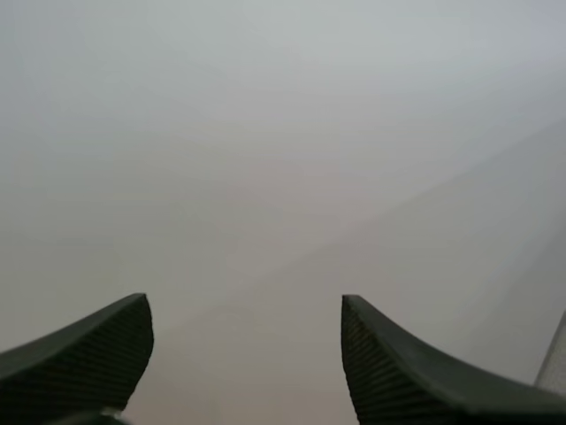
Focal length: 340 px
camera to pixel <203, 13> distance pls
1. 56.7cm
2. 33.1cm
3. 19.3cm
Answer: 2. 33.1cm
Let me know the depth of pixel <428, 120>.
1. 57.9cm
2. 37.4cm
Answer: 2. 37.4cm
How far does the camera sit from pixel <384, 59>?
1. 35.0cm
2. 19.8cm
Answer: 1. 35.0cm
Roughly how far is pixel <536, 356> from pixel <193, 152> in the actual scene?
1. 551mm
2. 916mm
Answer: 1. 551mm
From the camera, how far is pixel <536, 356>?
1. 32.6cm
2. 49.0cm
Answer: 2. 49.0cm
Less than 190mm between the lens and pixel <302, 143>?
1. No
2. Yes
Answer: 1. No
